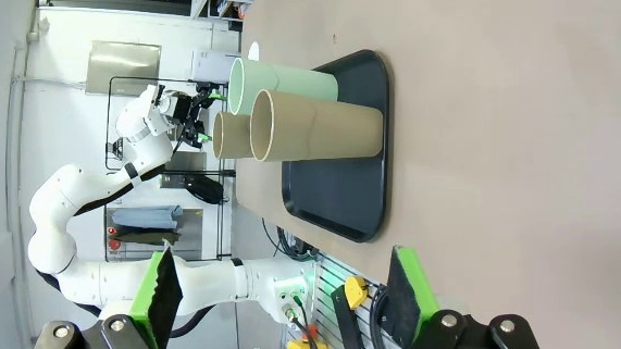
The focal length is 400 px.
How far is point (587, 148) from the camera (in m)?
0.23
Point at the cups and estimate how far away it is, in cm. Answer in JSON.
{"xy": [307, 111], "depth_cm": 44.1}
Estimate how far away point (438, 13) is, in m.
0.40
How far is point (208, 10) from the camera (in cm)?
373.0
